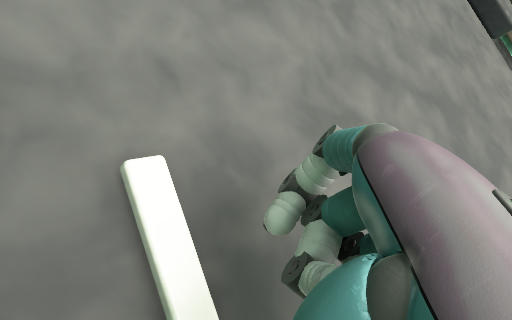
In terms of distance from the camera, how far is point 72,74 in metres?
0.22

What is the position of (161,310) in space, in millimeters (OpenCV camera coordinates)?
(-43, 68, 203)

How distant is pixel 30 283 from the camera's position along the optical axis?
0.18 m

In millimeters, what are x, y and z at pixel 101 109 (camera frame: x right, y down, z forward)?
(-77, -25, 224)

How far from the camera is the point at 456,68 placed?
19.58 inches

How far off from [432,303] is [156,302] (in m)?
0.15

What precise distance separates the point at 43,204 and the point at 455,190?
16.3 centimetres

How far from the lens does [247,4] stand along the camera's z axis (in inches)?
12.77

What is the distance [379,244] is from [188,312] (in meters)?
0.12

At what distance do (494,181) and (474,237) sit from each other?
0.41m

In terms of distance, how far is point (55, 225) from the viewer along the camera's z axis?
0.19 m

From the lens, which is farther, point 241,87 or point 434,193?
point 241,87

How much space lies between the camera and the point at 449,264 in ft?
0.28

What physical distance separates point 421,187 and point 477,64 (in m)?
0.50

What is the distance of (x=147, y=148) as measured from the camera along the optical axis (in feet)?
0.76

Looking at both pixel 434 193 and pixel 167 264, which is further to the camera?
pixel 167 264

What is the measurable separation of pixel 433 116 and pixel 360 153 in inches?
12.80

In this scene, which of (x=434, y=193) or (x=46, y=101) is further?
(x=46, y=101)

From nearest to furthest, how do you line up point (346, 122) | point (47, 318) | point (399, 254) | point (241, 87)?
point (399, 254) < point (47, 318) < point (241, 87) < point (346, 122)

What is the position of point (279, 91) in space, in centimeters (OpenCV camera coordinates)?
(1.6, -4.7, 30.8)

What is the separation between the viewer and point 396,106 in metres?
0.39

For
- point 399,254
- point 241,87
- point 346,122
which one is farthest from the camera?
point 346,122

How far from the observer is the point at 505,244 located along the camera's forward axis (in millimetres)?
85
